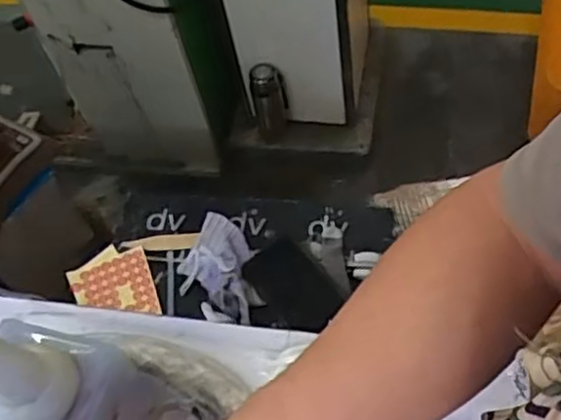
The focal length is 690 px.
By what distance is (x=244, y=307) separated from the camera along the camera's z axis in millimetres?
850

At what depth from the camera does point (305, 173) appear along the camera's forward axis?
1742mm

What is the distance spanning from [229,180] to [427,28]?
0.739 metres

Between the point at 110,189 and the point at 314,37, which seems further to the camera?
the point at 110,189

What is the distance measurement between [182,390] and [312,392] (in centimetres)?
37.6

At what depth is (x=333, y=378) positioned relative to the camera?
1.170 feet

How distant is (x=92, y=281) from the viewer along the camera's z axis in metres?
0.919

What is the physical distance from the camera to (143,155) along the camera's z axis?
5.718 feet

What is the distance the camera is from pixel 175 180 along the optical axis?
1.774 metres

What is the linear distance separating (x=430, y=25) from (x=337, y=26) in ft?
1.471

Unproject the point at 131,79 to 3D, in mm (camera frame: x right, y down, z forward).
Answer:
(-324, -288, 1526)

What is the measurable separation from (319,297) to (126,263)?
0.840 ft

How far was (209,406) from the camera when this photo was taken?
69.1 centimetres

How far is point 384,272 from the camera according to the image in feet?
1.287

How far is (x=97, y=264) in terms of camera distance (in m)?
0.922

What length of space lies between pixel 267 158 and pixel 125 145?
13.93 inches

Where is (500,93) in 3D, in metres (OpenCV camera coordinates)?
(0.582, -0.310, 1.774)

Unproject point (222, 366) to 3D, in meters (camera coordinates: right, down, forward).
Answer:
(-0.056, 0.155, 0.711)

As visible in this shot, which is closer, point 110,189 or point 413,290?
point 413,290

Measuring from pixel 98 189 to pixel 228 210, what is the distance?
949mm

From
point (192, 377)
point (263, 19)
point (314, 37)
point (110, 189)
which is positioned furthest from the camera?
point (110, 189)

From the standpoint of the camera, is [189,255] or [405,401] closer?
[405,401]

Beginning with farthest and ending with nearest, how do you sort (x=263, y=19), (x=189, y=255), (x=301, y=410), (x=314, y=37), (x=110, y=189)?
1. (x=110, y=189)
2. (x=314, y=37)
3. (x=263, y=19)
4. (x=189, y=255)
5. (x=301, y=410)
